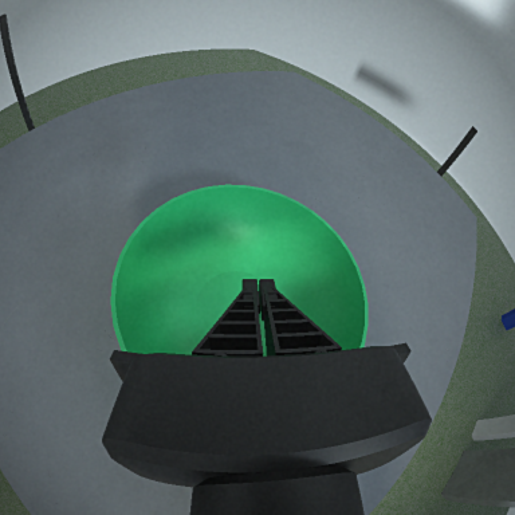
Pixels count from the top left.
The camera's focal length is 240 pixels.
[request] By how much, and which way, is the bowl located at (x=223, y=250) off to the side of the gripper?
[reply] It comes to 0.026 meters to the left.
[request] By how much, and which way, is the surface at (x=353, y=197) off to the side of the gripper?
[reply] It comes to 0.152 meters to the right.
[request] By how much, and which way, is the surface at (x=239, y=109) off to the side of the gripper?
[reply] It comes to 0.014 meters to the left.
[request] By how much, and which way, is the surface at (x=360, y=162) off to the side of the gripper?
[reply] It comes to 0.205 meters to the right.
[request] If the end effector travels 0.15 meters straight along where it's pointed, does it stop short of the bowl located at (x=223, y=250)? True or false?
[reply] false
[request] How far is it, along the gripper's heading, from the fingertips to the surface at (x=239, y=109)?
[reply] Still 0.348 meters.
